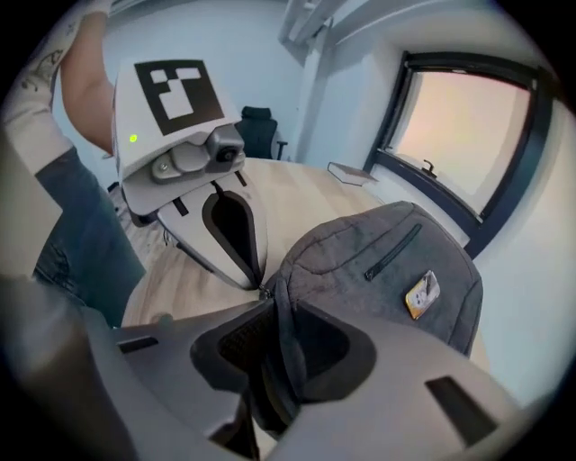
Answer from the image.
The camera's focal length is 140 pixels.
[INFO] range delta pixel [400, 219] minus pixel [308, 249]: 4.9 centimeters
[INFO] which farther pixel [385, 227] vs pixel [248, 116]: Pixel [248, 116]
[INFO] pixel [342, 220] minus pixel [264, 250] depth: 7.4 centimeters
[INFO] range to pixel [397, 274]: 15.7 centimeters
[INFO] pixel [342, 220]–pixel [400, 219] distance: 12.3 centimeters
